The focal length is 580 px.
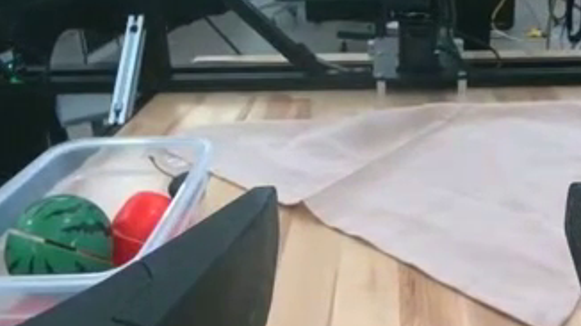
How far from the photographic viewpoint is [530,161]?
21.32 inches

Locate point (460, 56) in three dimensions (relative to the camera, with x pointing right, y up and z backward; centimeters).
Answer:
(23.5, 14.7, -77.1)

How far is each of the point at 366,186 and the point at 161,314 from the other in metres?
0.469

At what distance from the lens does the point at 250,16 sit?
0.757 meters

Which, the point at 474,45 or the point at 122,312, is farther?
the point at 474,45

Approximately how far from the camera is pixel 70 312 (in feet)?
0.219

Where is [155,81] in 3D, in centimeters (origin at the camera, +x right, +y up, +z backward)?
(-18.1, 11.4, -81.8)

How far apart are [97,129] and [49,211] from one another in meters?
0.371

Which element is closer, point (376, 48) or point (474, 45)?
point (376, 48)

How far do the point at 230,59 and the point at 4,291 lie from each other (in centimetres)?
63.2

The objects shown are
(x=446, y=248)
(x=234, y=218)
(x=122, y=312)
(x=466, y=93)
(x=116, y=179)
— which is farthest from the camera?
(x=466, y=93)

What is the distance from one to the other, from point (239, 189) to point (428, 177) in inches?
6.89

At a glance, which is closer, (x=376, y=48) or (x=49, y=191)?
(x=49, y=191)

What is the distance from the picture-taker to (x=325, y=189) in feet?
1.739

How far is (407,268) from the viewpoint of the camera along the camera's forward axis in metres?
0.421

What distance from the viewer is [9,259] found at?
0.363m

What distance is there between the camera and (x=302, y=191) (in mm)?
531

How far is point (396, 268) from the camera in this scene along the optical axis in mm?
423

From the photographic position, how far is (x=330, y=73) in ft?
2.562

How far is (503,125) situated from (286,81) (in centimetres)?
30.7

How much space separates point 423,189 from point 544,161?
0.132 meters

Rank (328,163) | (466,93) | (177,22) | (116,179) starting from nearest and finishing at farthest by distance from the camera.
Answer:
1. (116,179)
2. (328,163)
3. (466,93)
4. (177,22)

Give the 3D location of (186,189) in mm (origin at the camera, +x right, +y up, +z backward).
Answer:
(-64, -16, -382)
